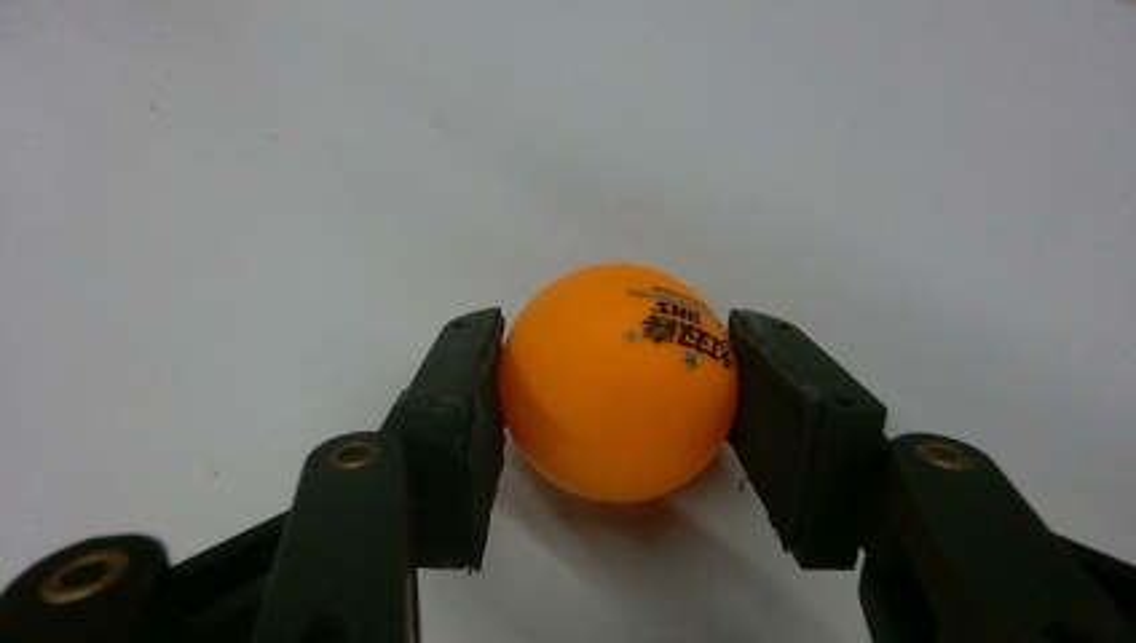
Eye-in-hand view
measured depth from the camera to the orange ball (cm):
7.1
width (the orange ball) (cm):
3.2
